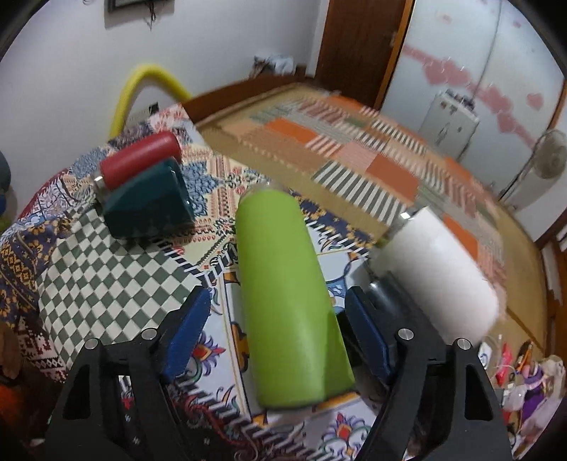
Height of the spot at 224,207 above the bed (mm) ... 0
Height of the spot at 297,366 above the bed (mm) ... 61
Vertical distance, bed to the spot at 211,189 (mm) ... 0
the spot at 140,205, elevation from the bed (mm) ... 57
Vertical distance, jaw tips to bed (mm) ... 58
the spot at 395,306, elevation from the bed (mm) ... 63
